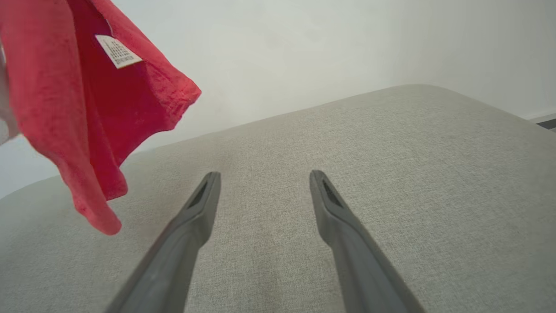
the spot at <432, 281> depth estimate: 15.4cm
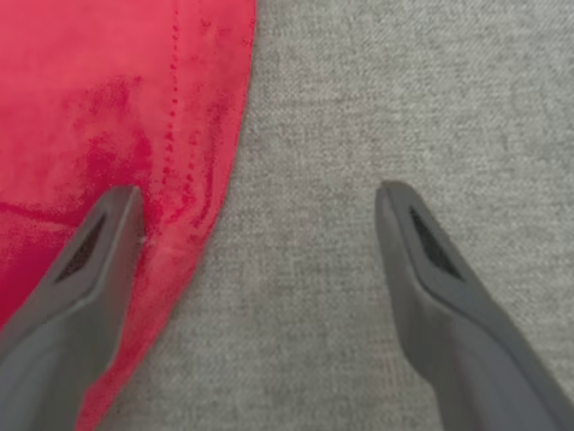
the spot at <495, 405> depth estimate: 7.1cm
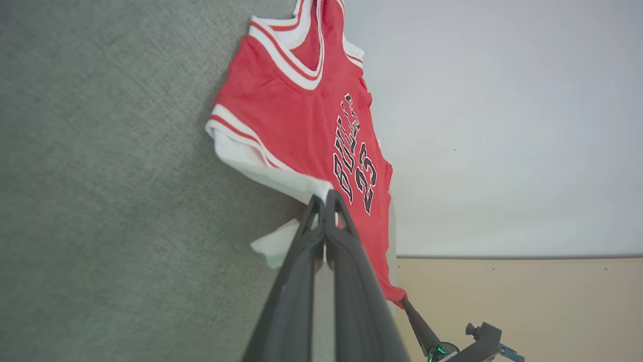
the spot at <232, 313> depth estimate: 16.4cm
